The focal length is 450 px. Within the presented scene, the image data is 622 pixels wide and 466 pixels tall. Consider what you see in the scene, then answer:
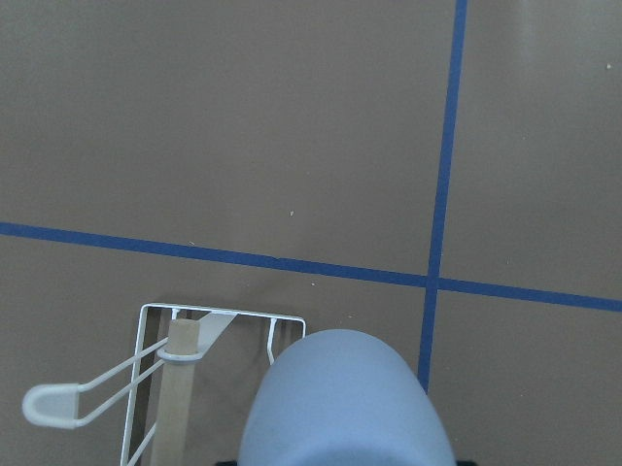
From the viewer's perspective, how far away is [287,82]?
39.1cm

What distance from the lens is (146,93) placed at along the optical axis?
38.4 cm

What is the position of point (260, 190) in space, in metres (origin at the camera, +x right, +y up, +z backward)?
(-0.043, 0.038, -0.383)

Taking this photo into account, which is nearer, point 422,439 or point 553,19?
point 422,439

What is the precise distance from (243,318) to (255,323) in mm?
10

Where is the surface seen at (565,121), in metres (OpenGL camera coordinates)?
(0.226, 0.101, -0.400)

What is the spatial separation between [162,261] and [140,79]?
0.516 ft

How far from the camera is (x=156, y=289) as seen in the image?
1.225 feet

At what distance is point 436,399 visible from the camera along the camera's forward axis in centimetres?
37.9

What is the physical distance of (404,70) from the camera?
0.40 m

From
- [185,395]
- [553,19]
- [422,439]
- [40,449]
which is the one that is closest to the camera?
[422,439]

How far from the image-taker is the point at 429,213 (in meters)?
0.39

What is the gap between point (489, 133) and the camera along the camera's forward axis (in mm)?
396

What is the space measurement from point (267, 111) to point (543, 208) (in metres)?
0.26

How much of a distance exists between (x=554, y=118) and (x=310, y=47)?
0.739 ft

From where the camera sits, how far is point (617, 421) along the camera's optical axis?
384 mm

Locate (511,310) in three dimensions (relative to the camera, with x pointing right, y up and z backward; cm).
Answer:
(17.2, -6.5, -38.7)

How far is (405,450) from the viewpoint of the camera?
111 millimetres

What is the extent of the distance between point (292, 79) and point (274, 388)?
311 millimetres

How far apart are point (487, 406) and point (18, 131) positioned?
457 mm

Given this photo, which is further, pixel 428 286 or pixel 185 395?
pixel 428 286

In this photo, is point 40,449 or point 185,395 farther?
point 40,449

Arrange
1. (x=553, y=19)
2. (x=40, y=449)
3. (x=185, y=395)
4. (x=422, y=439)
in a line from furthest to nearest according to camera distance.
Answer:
1. (x=553, y=19)
2. (x=40, y=449)
3. (x=185, y=395)
4. (x=422, y=439)
